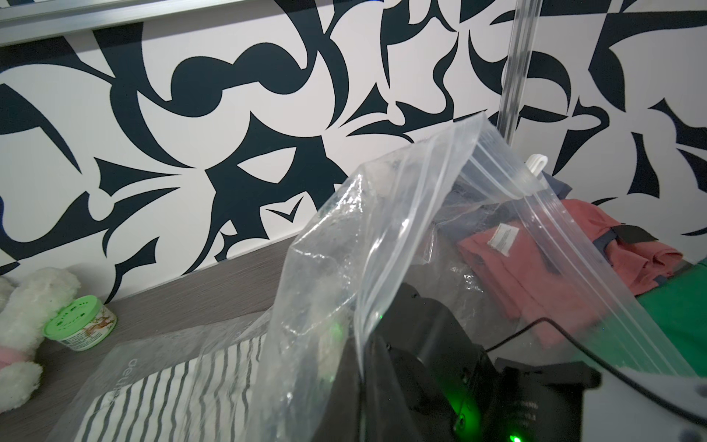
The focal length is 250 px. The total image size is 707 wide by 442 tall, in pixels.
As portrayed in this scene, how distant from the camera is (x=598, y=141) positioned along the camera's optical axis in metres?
0.520

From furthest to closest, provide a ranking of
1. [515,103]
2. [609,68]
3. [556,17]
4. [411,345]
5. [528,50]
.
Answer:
[515,103]
[528,50]
[556,17]
[609,68]
[411,345]

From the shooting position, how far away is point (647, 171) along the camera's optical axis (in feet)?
1.519

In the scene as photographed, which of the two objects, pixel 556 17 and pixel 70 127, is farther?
pixel 556 17

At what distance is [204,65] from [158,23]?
0.217ft

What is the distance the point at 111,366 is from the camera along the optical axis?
0.372m

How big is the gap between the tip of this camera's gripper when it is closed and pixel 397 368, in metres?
0.051

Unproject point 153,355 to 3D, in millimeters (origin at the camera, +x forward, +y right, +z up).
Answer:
(376, -312, -201)

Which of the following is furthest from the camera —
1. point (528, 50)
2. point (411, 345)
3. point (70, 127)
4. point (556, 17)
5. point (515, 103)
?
point (515, 103)

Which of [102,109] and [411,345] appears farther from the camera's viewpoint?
[102,109]

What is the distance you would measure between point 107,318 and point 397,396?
1.857 feet

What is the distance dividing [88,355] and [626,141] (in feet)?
3.317

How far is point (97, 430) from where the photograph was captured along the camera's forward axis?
1.018 feet

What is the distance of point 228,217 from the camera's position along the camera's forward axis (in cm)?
51.8

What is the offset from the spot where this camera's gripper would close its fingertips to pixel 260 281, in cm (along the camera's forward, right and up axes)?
(37.3, -18.6, -6.9)

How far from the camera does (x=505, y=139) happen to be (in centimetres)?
69.6

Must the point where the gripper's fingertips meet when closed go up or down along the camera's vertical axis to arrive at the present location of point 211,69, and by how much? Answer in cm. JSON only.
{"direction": "up", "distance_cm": 26.8}

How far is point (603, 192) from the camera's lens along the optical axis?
53.9 cm

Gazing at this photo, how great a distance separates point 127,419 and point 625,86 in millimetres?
926

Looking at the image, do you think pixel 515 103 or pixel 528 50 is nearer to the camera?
pixel 528 50

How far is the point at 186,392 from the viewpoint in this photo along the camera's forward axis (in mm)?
330

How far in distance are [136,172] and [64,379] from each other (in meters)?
0.306

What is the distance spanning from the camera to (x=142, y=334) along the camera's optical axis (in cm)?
40.7

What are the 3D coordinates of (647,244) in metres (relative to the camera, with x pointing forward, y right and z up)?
(0.382, 0.449, -0.044)

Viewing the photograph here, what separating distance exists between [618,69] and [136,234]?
95.0cm

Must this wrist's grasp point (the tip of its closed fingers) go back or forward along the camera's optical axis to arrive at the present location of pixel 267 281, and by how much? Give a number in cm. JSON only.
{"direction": "forward", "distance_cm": 37.1}

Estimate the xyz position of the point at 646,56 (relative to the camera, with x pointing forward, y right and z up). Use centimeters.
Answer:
(42.0, 49.1, 25.2)
